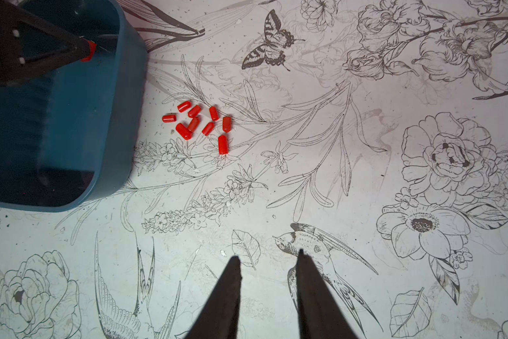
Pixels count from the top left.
- Would you say the dark teal storage box at 56,137 is left or right of the gripper?
- Left.
- How far is the dark teal storage box at 56,137 beyond where the jaws currently end, along the gripper axis, in cm?
- 22 cm.
